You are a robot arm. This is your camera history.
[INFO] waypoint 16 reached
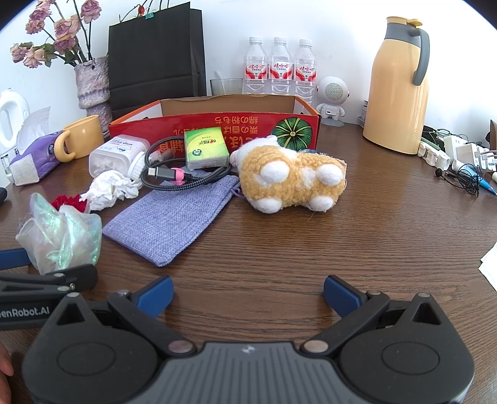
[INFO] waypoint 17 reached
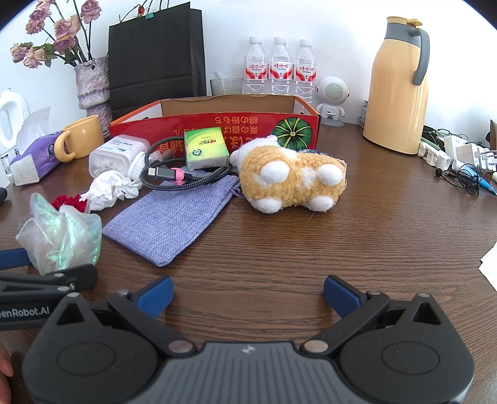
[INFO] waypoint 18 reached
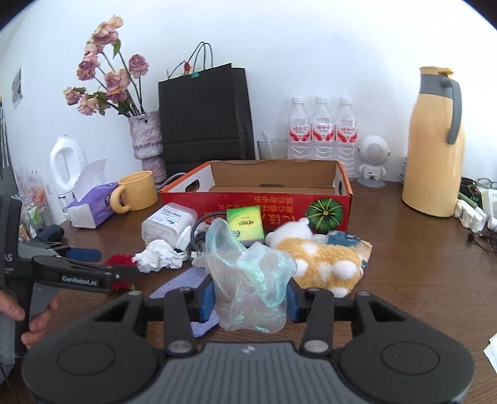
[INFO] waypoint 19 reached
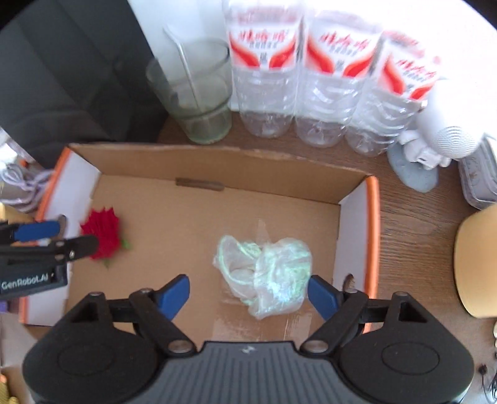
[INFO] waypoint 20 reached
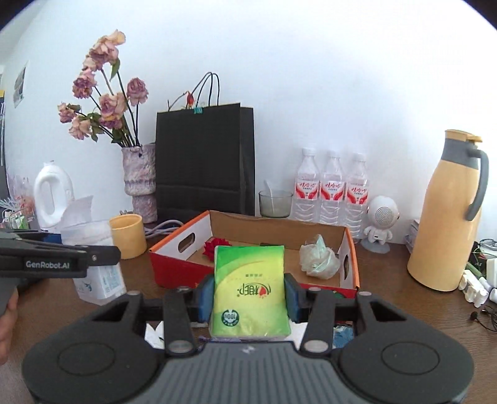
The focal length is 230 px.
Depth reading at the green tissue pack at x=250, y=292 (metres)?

0.125 m

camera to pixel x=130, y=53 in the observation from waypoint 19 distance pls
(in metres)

0.169 m

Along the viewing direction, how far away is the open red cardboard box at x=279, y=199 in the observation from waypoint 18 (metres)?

0.340 m

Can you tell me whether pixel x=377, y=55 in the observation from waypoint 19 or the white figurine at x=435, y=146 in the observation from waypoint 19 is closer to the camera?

pixel x=377, y=55 in the observation from waypoint 19

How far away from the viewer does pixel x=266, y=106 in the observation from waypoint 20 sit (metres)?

0.543 m

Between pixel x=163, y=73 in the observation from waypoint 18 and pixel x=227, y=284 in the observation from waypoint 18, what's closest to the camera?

pixel x=227, y=284 in the observation from waypoint 18

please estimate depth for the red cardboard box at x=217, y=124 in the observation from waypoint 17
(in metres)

0.298 m

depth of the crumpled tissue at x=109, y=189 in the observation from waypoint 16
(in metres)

0.227 m

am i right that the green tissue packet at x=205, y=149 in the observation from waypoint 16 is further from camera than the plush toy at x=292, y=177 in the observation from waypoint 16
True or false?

true

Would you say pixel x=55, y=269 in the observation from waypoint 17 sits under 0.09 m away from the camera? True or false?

false

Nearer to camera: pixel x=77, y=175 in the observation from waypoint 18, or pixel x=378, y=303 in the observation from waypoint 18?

pixel x=378, y=303 in the observation from waypoint 18

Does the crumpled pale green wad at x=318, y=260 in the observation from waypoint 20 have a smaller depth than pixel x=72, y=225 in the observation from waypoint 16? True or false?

false

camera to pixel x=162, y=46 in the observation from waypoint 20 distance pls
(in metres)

0.548 m

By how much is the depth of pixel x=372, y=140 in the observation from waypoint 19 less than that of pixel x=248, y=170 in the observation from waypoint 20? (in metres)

0.339 m

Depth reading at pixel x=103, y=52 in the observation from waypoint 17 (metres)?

0.469 m

